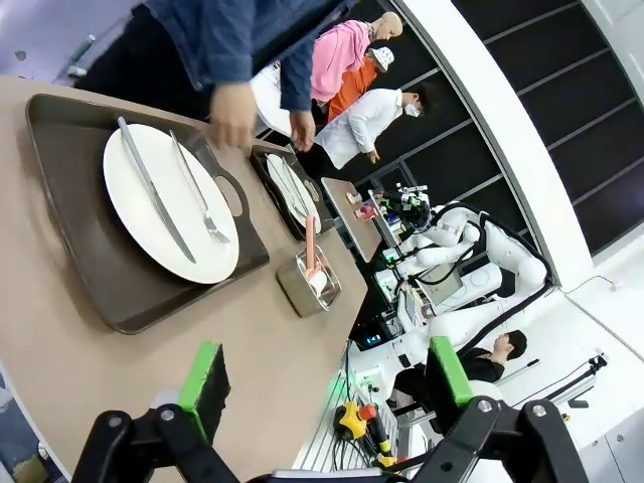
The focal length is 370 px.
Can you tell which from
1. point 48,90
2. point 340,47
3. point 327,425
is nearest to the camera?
point 48,90

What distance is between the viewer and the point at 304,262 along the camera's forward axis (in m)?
0.782

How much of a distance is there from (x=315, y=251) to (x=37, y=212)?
612mm

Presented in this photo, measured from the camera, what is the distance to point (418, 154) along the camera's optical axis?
4.958m

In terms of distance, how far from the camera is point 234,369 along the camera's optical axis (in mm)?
446

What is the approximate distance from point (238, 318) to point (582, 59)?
18.013 ft

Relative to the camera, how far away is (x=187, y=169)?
1.776ft

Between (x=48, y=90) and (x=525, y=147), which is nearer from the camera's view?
(x=48, y=90)

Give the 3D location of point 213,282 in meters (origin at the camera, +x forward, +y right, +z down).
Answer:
(0.461, -0.140, 0.046)

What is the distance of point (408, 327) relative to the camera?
2239mm

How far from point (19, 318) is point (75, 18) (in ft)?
7.958

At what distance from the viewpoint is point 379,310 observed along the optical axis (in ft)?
7.173

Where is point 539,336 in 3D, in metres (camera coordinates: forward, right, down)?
(3.727, 2.596, 1.063)

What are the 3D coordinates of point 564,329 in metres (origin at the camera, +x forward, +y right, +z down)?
(3.507, 2.801, 0.951)

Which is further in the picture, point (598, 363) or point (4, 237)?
point (598, 363)

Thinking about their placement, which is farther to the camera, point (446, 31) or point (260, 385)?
point (446, 31)

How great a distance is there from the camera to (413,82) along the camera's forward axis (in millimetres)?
4728

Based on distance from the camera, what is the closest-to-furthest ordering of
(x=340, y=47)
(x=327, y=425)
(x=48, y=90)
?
(x=48, y=90), (x=327, y=425), (x=340, y=47)

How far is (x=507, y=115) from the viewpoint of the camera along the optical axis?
164.58 inches

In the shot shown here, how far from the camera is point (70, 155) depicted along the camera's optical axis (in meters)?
0.341

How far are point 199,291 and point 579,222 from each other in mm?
5262

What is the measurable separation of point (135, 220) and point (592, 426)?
3.276 metres

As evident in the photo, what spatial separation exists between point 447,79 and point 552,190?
6.913 feet
